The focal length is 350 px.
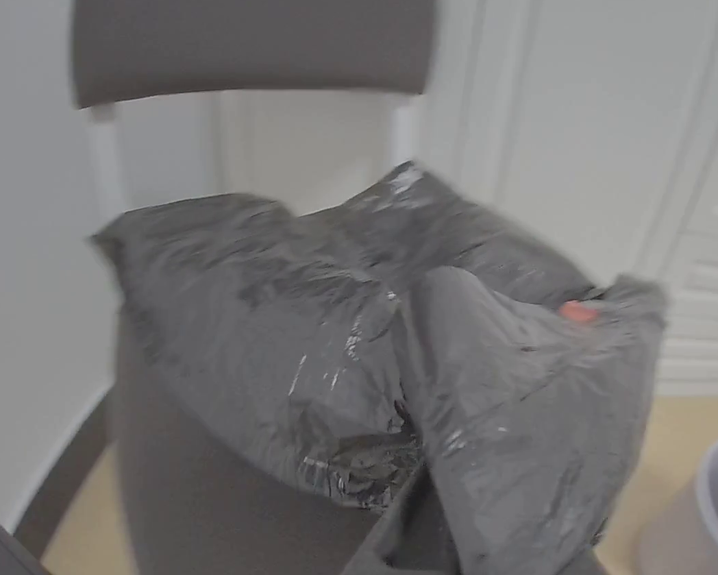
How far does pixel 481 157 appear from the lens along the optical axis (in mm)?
474

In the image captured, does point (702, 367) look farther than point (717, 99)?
Yes

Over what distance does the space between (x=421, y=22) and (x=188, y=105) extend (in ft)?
1.397

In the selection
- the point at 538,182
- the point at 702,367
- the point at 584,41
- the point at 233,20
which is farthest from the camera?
the point at 702,367

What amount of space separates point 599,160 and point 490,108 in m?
0.184

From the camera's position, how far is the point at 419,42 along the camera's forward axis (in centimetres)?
36.4

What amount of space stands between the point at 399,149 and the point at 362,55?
0.138 m

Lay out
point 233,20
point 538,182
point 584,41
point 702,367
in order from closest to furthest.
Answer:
point 233,20 → point 584,41 → point 538,182 → point 702,367

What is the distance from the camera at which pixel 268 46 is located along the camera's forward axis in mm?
297

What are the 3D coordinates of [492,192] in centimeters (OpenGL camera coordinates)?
(20.0, 14.5, -50.0)

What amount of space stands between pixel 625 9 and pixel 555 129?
20.0 centimetres

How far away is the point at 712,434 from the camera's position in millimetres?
530

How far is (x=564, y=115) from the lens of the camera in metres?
0.398

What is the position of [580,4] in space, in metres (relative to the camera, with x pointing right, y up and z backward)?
(0.259, 0.369, -0.306)

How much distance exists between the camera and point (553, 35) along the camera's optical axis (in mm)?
343

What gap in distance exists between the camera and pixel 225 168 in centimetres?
62.0

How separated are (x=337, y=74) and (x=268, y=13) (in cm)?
9.5

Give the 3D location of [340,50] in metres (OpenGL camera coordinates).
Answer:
(-0.033, 0.243, -0.331)

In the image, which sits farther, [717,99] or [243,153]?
[243,153]

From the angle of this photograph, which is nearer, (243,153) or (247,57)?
(247,57)

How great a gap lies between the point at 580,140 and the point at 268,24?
42.6cm

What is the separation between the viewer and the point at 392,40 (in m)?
0.349

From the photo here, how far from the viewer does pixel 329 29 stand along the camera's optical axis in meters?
0.313
